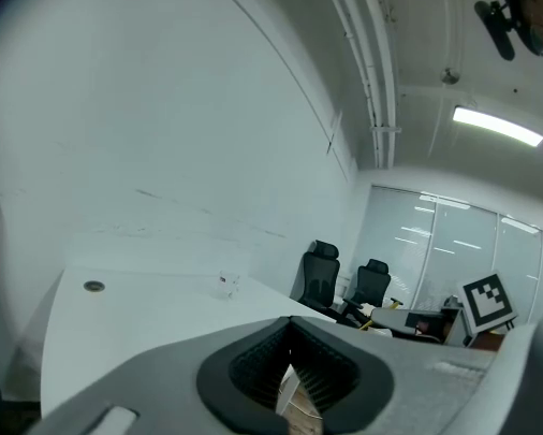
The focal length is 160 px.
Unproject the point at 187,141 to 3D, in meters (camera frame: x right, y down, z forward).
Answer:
(-0.352, -0.319, 0.625)

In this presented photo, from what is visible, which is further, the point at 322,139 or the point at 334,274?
the point at 334,274

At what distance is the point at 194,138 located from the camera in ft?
2.116

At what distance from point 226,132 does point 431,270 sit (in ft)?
9.628

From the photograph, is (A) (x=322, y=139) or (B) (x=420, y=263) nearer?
(A) (x=322, y=139)

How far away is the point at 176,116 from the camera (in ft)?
1.855

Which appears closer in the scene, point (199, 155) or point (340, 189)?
point (199, 155)

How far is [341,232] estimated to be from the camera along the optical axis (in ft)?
8.138

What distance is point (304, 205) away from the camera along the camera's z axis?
4.681ft

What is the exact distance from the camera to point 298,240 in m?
1.458

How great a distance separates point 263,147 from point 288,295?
1.335m

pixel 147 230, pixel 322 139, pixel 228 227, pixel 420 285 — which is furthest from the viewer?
pixel 420 285

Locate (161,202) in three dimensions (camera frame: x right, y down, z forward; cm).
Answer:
(-43.5, -6.7, 59.3)

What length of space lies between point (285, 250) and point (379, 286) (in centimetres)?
165.5

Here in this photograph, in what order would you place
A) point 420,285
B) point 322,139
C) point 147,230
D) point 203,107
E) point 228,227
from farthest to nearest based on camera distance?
point 420,285 → point 322,139 → point 228,227 → point 203,107 → point 147,230

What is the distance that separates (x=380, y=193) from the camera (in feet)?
7.786

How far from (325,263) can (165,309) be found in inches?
61.95

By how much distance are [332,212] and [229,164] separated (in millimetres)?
1543

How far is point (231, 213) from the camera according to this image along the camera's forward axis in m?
0.862

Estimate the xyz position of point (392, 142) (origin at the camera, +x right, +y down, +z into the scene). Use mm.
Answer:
(1637, -1108, 1818)

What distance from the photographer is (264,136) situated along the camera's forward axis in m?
0.935

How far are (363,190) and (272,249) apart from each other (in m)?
2.188

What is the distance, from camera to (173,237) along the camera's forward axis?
0.646 metres
